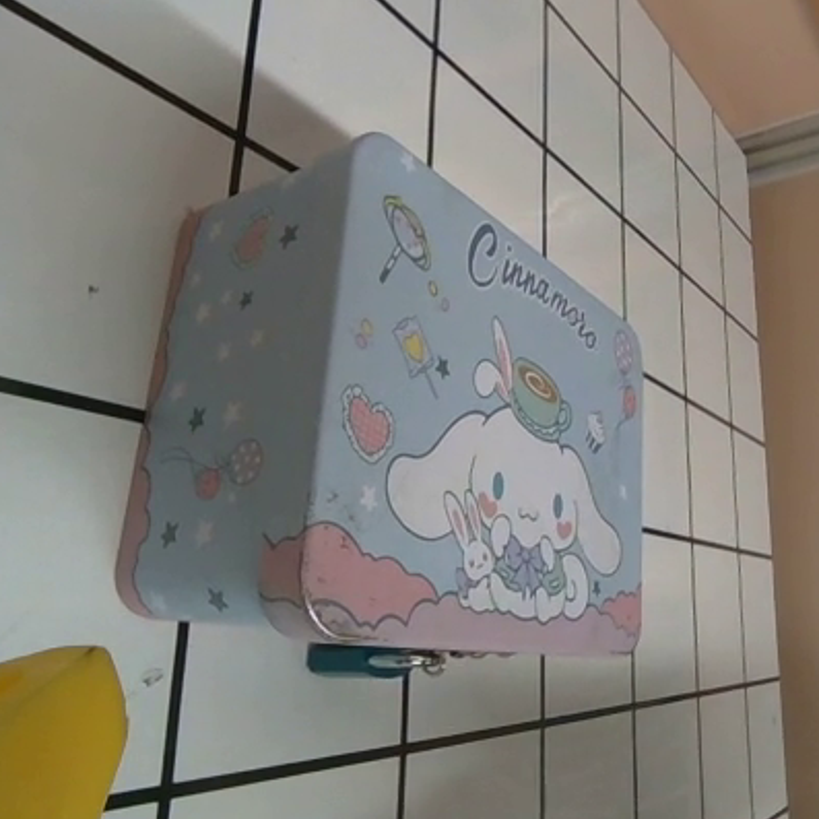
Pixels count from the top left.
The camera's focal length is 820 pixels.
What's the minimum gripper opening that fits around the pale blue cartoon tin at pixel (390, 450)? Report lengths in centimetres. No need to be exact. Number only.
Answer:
13
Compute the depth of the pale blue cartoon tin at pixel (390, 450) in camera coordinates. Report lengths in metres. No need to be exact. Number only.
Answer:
0.20
